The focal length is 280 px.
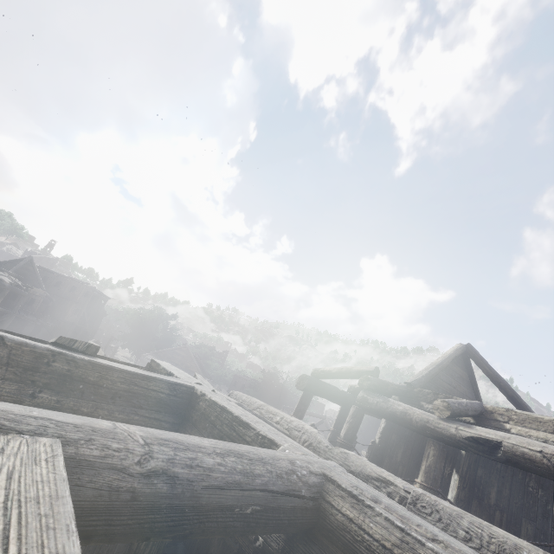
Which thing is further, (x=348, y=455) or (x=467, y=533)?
(x=348, y=455)

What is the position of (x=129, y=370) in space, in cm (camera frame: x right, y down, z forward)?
(-184, 116, 346)

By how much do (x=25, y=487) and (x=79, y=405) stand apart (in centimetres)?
291

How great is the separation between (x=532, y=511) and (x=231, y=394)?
7.31 m

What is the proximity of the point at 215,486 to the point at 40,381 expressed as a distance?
2628mm

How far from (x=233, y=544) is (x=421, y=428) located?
187 inches

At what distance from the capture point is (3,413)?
1029 mm

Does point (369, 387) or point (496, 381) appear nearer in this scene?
point (369, 387)

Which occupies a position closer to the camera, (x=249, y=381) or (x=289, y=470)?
(x=289, y=470)

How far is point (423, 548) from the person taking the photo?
1.50m

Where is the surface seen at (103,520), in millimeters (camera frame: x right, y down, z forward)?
(-698, 979, 1113)

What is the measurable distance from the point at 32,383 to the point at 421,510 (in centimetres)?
451

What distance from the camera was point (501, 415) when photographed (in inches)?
295

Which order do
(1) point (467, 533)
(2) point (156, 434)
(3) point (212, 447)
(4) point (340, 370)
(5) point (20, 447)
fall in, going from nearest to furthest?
(5) point (20, 447)
(2) point (156, 434)
(3) point (212, 447)
(1) point (467, 533)
(4) point (340, 370)

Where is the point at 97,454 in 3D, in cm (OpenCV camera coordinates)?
(-74, 73, 114)

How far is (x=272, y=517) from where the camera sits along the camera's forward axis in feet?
5.42

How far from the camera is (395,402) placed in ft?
24.8

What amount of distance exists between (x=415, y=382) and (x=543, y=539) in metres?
4.59

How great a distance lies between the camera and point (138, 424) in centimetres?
344

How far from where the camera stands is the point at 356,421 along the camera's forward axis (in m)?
8.02

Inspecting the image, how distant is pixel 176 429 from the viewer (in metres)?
3.74

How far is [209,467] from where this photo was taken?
1.46 metres

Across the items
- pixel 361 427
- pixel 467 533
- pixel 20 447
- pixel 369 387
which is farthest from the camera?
pixel 361 427
